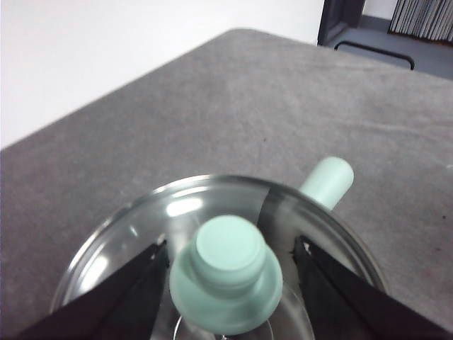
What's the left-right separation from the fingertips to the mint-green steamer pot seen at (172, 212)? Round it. left: 4 centimetres
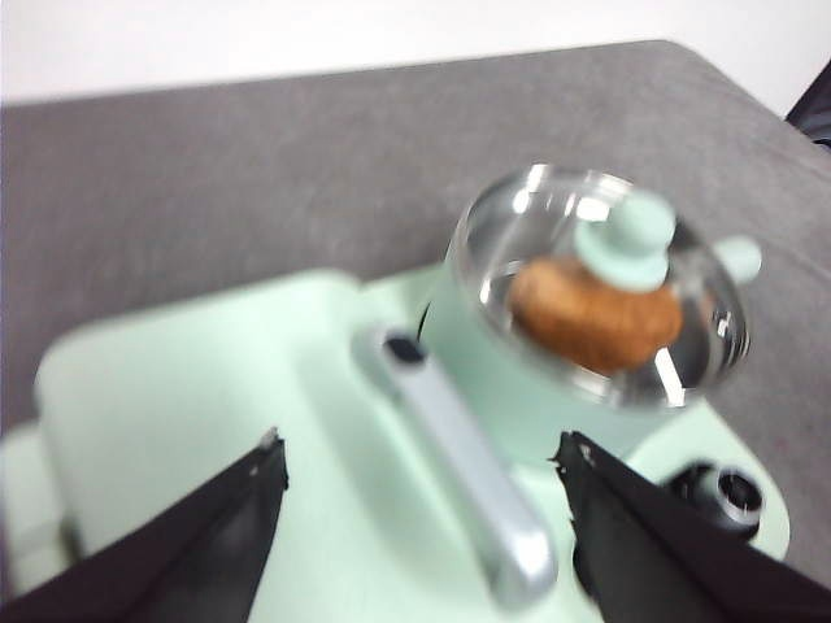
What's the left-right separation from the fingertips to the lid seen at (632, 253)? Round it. right: 10 centimetres
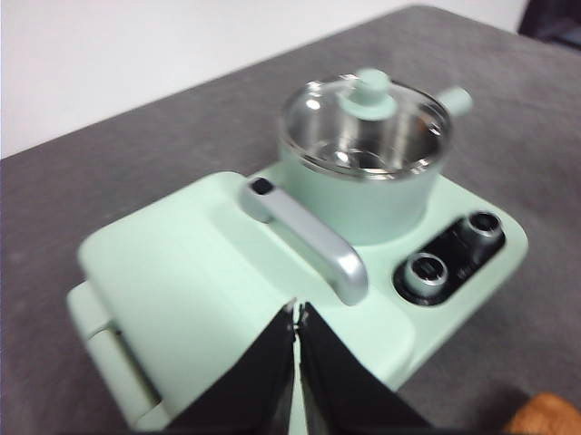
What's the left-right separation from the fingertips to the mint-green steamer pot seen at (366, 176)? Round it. right: 5 centimetres
